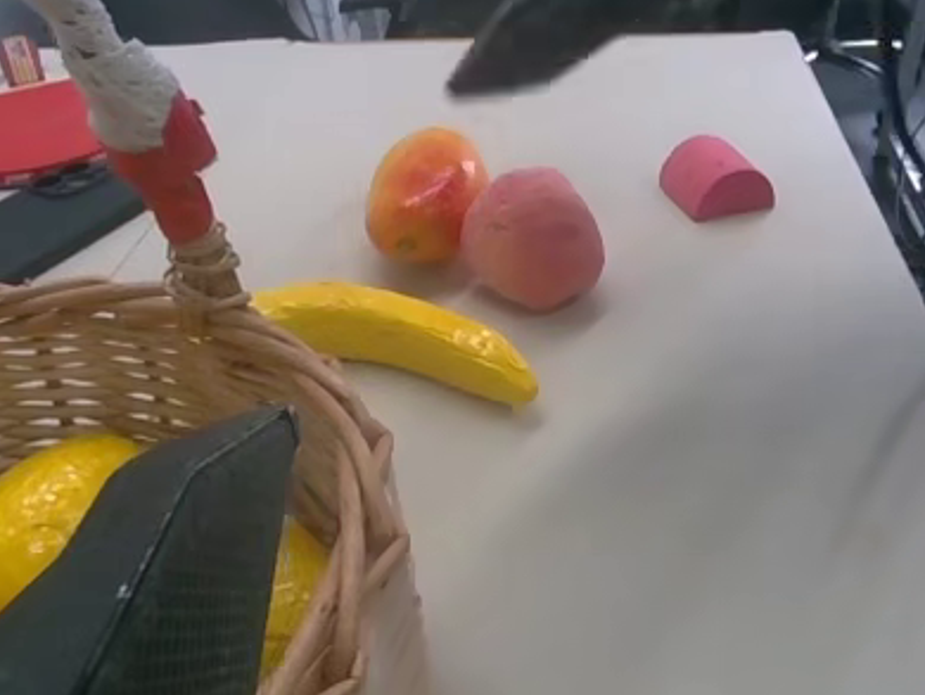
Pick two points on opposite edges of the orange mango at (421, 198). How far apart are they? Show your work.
Real span ≈ 7.8 cm
Edge pixels: (397, 262), (449, 129)
Span in pixels = sqrt((449 - 397)^2 + (262 - 129)^2) = 143 px
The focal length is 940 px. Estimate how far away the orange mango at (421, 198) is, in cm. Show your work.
Distance = focal length * real span / span in pixels = 940 * 7.8 / 143 = 51.3 cm
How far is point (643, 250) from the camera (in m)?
0.506
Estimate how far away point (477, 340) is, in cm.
38.9
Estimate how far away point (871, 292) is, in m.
0.463
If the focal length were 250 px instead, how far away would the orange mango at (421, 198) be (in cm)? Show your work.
Distance = focal length * real span / span in pixels = 250 * 7.8 / 143 = 13.6 cm
